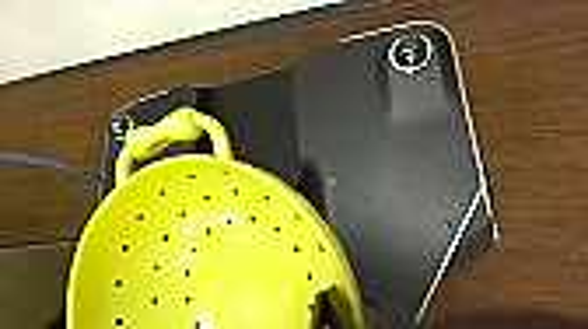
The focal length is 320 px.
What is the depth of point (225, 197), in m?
0.152
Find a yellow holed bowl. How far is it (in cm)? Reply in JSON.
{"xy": [208, 253], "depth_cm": 15.6}
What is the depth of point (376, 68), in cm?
44.3
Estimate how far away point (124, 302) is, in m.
0.145
